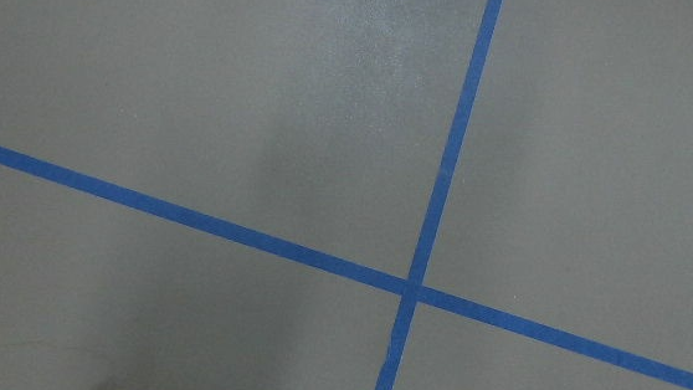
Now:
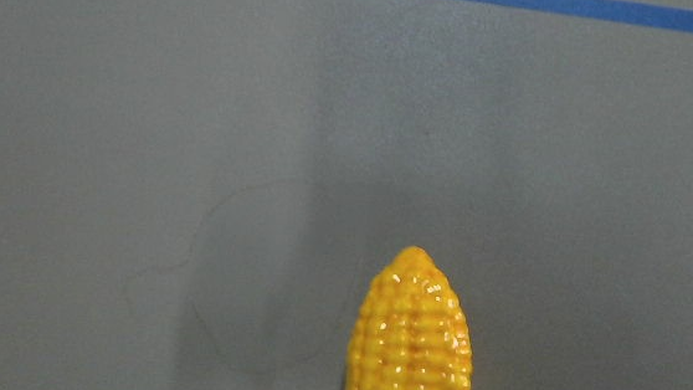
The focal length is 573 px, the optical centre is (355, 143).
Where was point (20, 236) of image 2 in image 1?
out of view
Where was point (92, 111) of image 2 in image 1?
out of view
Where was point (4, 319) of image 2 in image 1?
out of view
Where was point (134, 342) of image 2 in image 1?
out of view
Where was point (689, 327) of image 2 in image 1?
out of view
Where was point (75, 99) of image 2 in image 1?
out of view
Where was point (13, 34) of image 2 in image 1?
out of view
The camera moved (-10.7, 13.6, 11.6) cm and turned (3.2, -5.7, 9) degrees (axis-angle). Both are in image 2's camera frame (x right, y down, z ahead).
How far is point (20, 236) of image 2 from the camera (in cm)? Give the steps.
Match in image 1: out of view, so can't triangulate
Depth ≈ 22.3 cm
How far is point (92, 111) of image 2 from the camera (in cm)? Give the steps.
Match in image 1: out of view, so can't triangulate
Depth ≈ 23.6 cm
